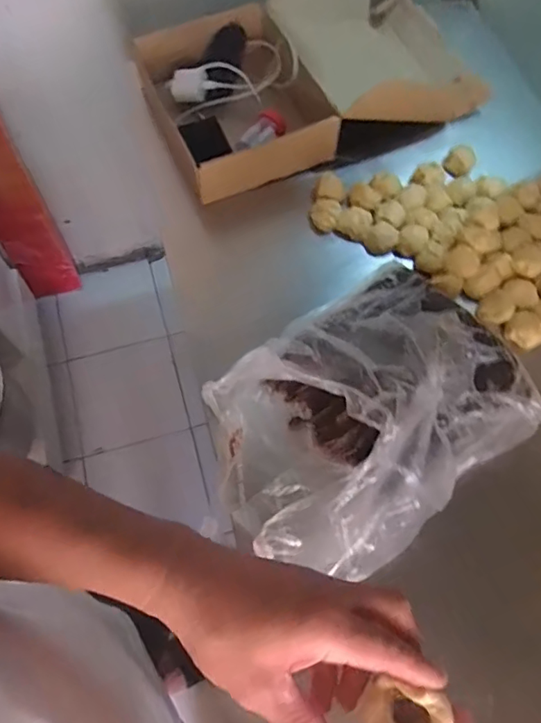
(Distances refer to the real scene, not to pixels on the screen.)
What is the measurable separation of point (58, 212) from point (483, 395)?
1284 mm

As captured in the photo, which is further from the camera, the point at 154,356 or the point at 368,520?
the point at 154,356

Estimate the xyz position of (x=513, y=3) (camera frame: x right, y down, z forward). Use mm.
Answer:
(456, -672, 1071)

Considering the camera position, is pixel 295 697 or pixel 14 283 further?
pixel 14 283

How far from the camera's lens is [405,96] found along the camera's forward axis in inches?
29.63

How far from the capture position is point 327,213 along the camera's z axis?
716 mm

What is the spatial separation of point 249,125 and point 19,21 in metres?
0.676

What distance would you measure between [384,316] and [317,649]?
369mm

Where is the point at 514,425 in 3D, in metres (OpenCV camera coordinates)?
(0.259, 0.069, 0.584)

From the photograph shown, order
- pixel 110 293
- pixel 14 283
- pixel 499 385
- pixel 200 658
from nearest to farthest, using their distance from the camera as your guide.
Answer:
pixel 200 658 → pixel 499 385 → pixel 14 283 → pixel 110 293

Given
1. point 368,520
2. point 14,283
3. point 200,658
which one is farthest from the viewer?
point 14,283

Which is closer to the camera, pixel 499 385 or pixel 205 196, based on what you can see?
pixel 499 385

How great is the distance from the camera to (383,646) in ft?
0.976

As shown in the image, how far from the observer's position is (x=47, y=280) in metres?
1.554

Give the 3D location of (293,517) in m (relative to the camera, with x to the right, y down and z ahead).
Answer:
(0.021, 0.148, 0.510)

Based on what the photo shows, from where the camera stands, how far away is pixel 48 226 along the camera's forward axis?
1414 mm

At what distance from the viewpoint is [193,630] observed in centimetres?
29.9

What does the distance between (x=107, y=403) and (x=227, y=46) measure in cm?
98.4

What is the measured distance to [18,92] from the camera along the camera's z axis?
48.88 inches

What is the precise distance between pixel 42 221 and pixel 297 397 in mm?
1076

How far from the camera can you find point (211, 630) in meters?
0.296

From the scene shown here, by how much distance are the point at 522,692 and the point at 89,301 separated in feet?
4.965

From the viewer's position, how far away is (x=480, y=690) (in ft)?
1.637
